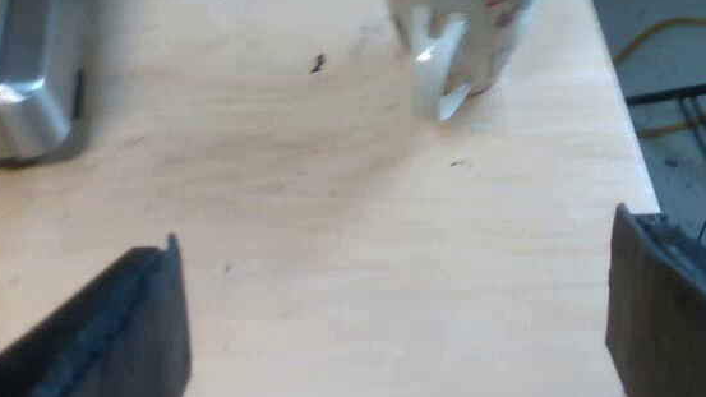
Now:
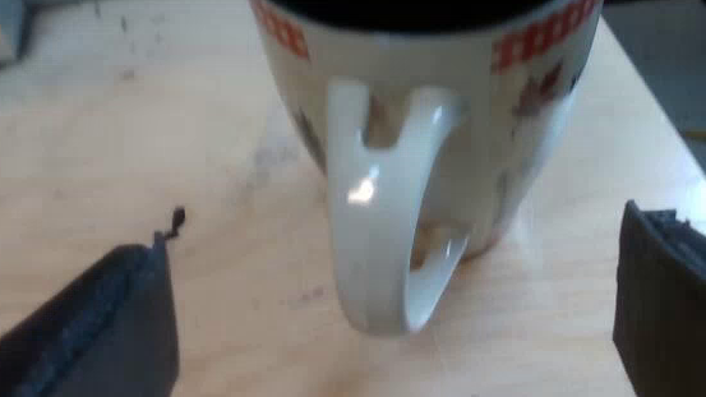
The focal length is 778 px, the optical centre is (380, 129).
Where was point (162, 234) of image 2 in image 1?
[311, 69]
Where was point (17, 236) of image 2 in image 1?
[231, 63]
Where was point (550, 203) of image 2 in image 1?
[523, 68]
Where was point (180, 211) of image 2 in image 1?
[321, 57]
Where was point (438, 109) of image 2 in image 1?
[460, 22]
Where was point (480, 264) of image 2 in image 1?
[478, 98]
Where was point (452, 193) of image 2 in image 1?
[466, 60]
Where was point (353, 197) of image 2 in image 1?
[419, 58]
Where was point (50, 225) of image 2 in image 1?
[249, 58]
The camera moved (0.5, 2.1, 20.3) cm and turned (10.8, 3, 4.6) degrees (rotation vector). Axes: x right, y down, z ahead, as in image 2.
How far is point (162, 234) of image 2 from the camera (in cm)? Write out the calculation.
Match in image 1: (311, 69)
Lens distortion: small
Corrected for the turn = (311, 69) rotated by (-10.8, -3, -4.6) degrees = (271, 224)
Parallax in x = 271 − 162 = 109 px
Pixels from centre = 271 − 380 = -109 px
Depth = (focal length × move right − pixels from centre × move ahead) / parallax = (778 × 0.5 − (-109) × 20.3) / 109 = (389 − (-2212.7)) / 109 = 2601.7 / 109 = 23.9 cm
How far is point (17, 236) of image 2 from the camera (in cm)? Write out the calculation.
Match in image 1: (231, 63)
Lens distortion: small
Corrected for the turn = (231, 63) rotated by (-10.8, -3, -4.6) degrees = (189, 224)
Parallax in x = 189 − 17 = 172 px
Pixels from centre = 189 − 380 = -191 px
Depth = (focal length × move right − pixels from centre × move ahead) / parallax = (778 × 0.5 − (-191) × 20.3) / 172 = (389 − (-3877.3)) / 172 = 4266.3 / 172 = 24.8 cm
